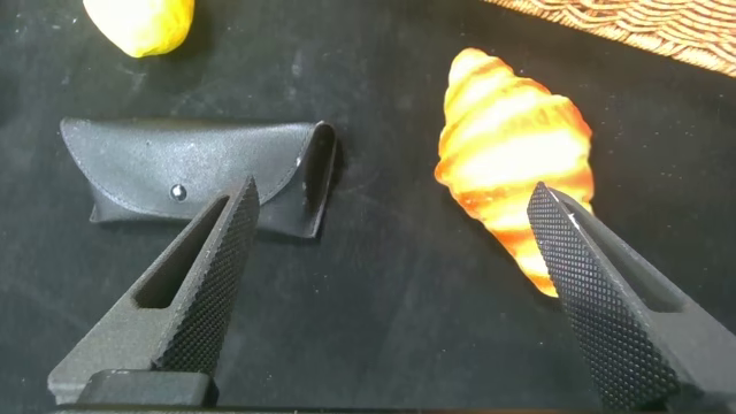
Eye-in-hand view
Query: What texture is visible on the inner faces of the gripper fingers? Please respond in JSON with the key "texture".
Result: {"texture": "fine crosshatched grid of small raised bumps"}
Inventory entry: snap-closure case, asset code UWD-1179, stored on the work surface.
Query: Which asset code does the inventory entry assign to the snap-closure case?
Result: The asset code assigned to the case is UWD-1179.
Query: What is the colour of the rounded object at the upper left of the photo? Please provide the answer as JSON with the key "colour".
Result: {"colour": "yellow"}
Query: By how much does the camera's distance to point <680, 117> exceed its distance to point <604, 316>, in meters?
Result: 0.14
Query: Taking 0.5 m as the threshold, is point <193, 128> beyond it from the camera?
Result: No.
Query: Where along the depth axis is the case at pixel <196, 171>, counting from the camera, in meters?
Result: 0.23
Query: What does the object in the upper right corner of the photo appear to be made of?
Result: Woven wicker or a similar fibre
